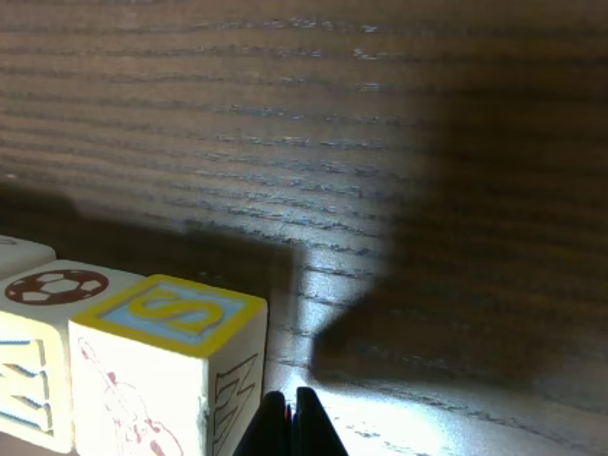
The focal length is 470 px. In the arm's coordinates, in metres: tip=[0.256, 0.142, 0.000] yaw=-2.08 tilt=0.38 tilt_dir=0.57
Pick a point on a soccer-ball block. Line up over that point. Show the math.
Soccer-ball block: pixel (12, 316)
Spot straight below the gripper: (301, 395)
Error right in the image ≈ -0.050 m
Error up in the image ≈ 0.024 m
Image right, in the arm's axes = (cos(yaw), sin(yaw)) = (cos(-2.08), sin(-2.08)) = (-0.487, -0.873)
Image up, in the arm's axes = (-sin(yaw), cos(yaw)) = (0.873, -0.487)
Move = error right * image right + error up * image up = -0.050 * (-0.487, -0.873) + 0.024 * (0.873, -0.487) = (0.045, 0.032) m
Goal = tip + move = (0.256, 0.142) + (0.045, 0.032) = (0.301, 0.174) m
Length of the move = sqrt(0.045^2 + 0.032^2) = 0.055 m
Lined up before moving (within 0.02 m)? 0.055 >= 0.02, so no
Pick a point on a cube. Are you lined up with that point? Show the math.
Cube: pixel (168, 339)
Spot straight below the gripper: (301, 395)
Error right in the image ≈ -0.016 m
Error up in the image ≈ 0.023 m
Image right, in the arm's axes = (cos(yaw), sin(yaw)) = (cos(-2.08), sin(-2.08)) = (-0.487, -0.873)
Image up, in the arm's axes = (-sin(yaw), cos(yaw)) = (0.873, -0.487)
Move = error right * image right + error up * image up = -0.016 * (-0.487, -0.873) + 0.023 * (0.873, -0.487) = (0.028, 0.003) m
Goal = tip + move = (0.256, 0.142) + (0.028, 0.003) = (0.284, 0.145) m
Length of the move = sqrt(0.028^2 + 0.003^2) = 0.028 m
Lined up (within 0.02 m)? 0.028 >= 0.02, so no
